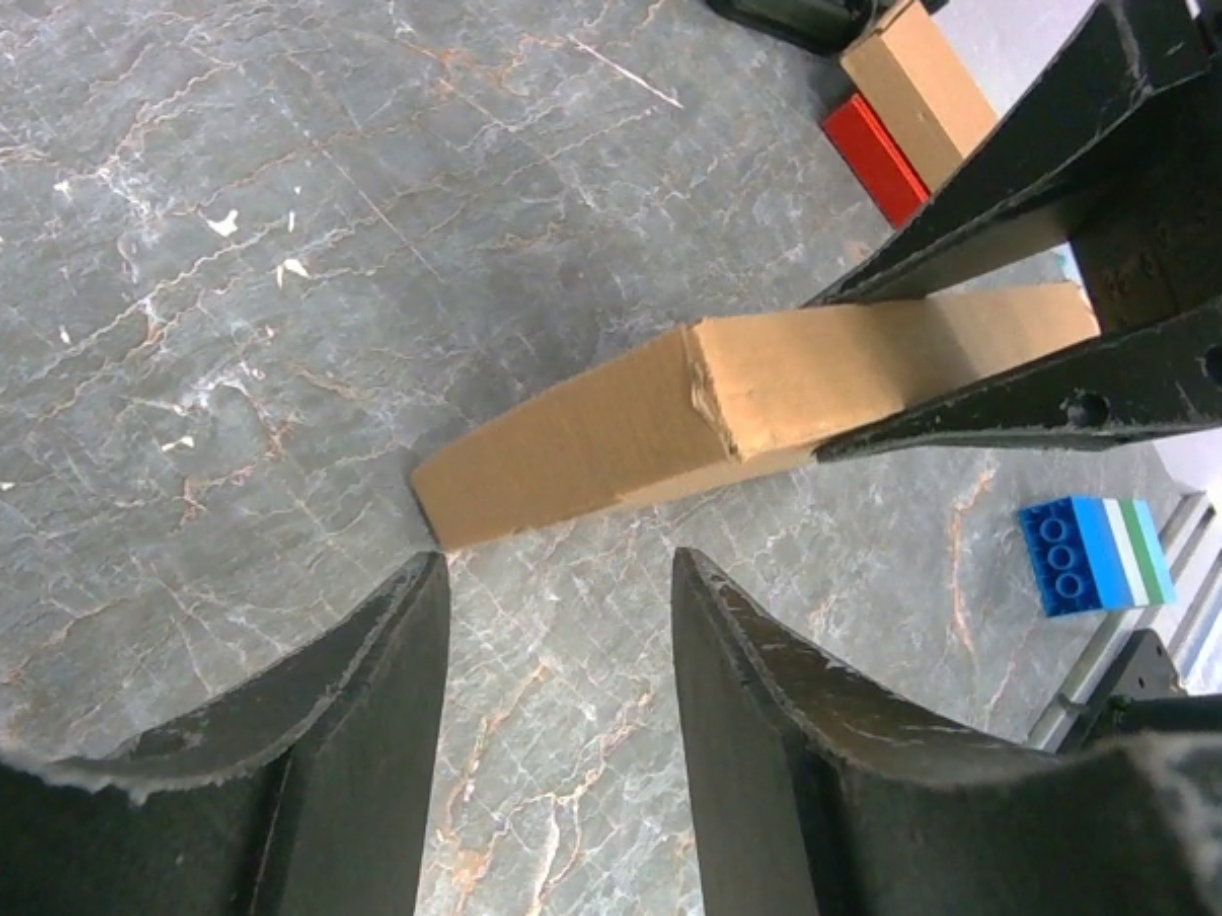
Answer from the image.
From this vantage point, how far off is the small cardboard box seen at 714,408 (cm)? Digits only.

18.2

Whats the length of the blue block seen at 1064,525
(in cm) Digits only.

6.2

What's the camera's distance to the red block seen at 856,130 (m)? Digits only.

0.504

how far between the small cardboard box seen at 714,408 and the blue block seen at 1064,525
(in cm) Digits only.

39.9

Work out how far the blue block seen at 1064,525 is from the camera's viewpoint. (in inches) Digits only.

19.3

